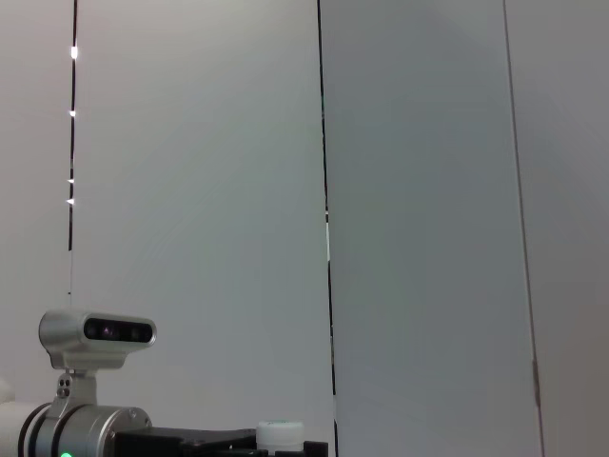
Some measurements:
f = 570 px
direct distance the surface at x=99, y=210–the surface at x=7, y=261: 5.3 in
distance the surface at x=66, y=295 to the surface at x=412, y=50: 23.0 in
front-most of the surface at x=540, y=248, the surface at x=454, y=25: the surface at x=540, y=248
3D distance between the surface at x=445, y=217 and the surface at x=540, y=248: 5.9 in
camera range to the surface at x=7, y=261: 30.4 in
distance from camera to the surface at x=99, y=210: 32.8 in
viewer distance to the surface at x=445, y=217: 28.7 in
